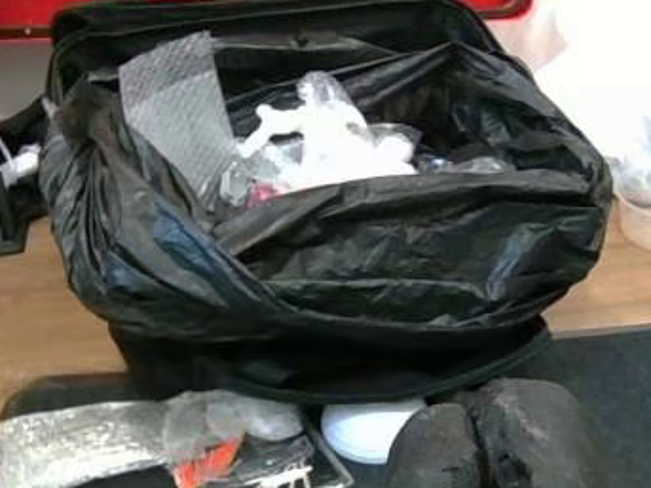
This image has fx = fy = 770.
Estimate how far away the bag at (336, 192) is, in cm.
67.1
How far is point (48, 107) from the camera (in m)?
0.676
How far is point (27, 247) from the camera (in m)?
1.012
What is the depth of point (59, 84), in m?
0.744
